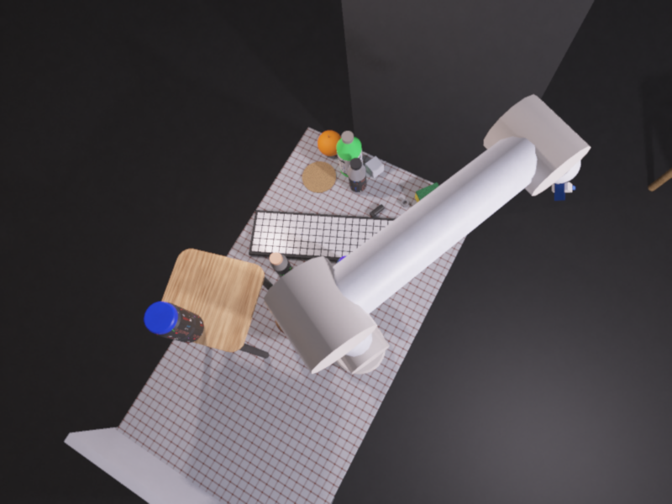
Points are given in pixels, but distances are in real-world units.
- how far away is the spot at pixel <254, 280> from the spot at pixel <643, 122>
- ~1.94 meters
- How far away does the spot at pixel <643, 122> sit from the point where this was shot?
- ~2.01 meters
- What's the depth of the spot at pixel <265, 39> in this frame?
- ~2.33 meters
